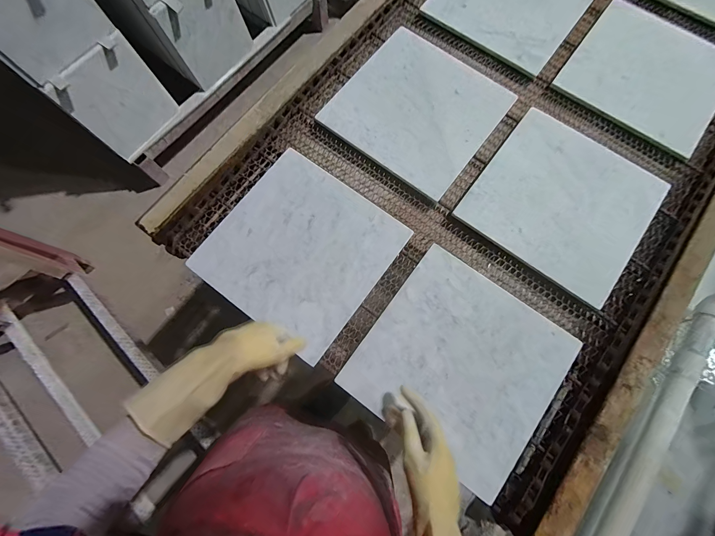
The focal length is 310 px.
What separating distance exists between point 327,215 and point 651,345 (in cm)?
60.2

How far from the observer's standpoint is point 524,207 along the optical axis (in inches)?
22.88

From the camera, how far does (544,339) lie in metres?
0.53

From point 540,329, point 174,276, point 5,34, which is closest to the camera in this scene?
point 540,329

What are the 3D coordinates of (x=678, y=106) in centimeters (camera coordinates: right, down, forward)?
(64.8, -32.5, 63.7)

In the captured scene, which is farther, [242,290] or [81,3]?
[81,3]

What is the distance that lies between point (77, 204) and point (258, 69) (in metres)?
1.02

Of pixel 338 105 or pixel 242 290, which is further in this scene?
pixel 338 105

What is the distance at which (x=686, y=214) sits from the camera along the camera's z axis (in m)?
0.59

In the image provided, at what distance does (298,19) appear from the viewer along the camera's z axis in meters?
1.46

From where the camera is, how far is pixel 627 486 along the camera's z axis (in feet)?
3.27

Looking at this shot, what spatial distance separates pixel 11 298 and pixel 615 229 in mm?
1851

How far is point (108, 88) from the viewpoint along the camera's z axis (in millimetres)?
1071

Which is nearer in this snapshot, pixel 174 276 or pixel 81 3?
pixel 81 3

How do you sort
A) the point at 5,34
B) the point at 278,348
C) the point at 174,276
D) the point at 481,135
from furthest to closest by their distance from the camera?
1. the point at 174,276
2. the point at 5,34
3. the point at 481,135
4. the point at 278,348

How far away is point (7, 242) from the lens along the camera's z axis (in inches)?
37.94

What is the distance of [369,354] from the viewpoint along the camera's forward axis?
0.53 m

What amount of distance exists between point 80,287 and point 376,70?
1.21 m

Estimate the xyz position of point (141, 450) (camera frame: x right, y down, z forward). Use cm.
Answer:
(-24.0, 20.2, 34.4)

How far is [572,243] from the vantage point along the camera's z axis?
57.0 centimetres

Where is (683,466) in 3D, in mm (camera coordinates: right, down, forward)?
(1156, 706, 1109)

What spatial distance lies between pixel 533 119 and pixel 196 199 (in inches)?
26.92

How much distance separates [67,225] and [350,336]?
1.58m
